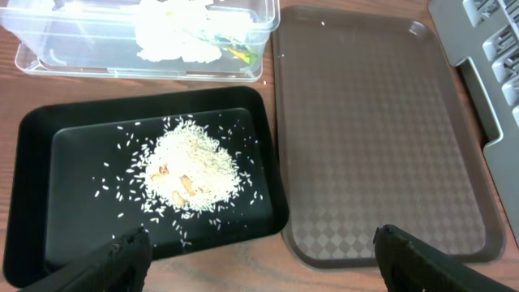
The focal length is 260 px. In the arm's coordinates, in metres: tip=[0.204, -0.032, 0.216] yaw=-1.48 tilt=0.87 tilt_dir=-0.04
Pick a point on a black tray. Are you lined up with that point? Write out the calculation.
Black tray: at (66, 222)
Where the gripper would land if lowered vertically: (229, 251)
Offset right in the picture ≈ -0.179 m
Offset up in the picture ≈ 0.026 m
Picture right, in the arm's axes = (cos(yaw), sin(yaw)) = (cos(-1.48), sin(-1.48)) = (0.091, -0.996)
Picture up, in the arm's axes = (-sin(yaw), cos(yaw)) = (0.996, 0.091)
Move = offset right · picture right + offset up · picture up = -0.179 · (0.091, -0.996) + 0.026 · (0.996, 0.091) = (0.010, 0.181) m
New position = tip + move = (0.204, -0.032) + (0.010, 0.181) = (0.214, 0.149) m
Length of the move = √(0.010² + 0.181²) = 0.181 m
Lined up (within 0.02 m)? 0.181 ≥ 0.02, so no
